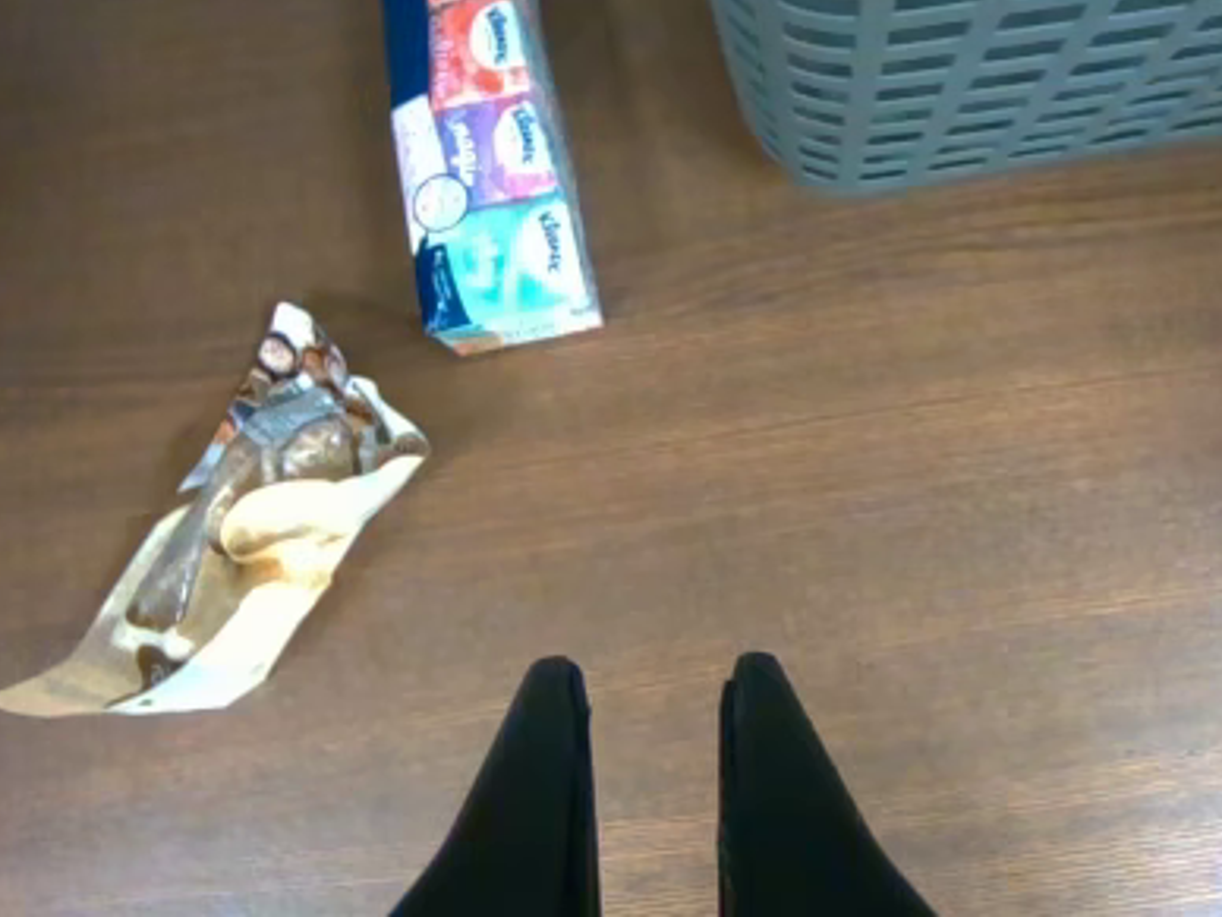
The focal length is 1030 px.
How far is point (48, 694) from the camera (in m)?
0.436
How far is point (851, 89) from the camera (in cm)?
35.6
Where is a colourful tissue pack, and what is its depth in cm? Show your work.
Location: (477, 130)
Opposite edges: (393, 98), (544, 68)
Apparent size = √((544 − 393)² + (98 − 68)²) = 154 px
Physical size ≈ 7.2 cm
Distance from the camera = focal length × physical size / apparent size = 1030 × 7.2 / 154 = 48.2 cm
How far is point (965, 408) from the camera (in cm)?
48.0
